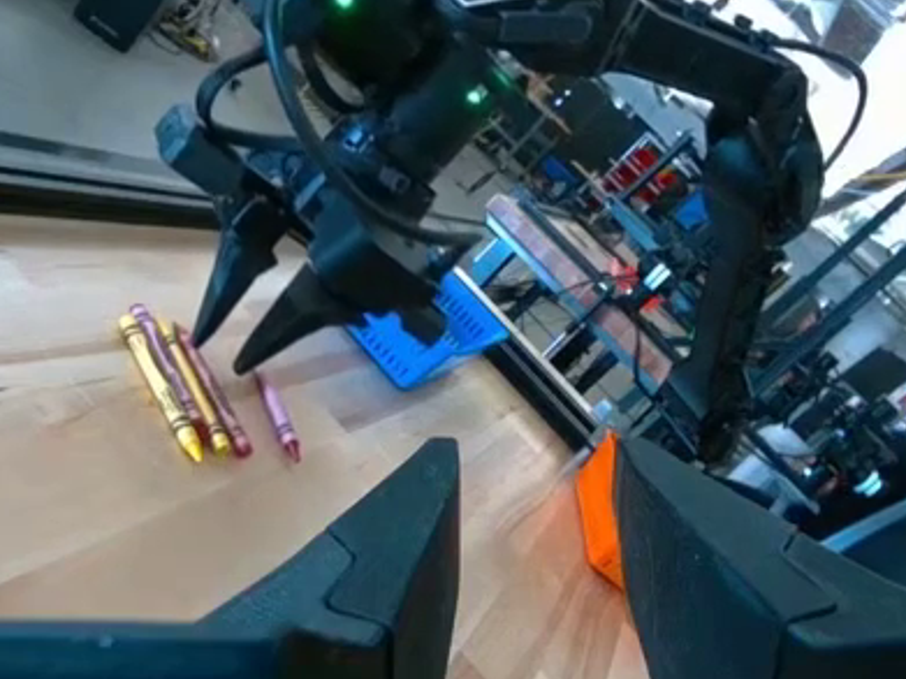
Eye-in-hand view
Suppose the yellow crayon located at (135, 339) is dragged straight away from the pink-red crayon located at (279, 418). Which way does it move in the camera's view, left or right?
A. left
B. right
A. left
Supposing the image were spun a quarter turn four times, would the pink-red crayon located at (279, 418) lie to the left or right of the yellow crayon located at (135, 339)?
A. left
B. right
B. right
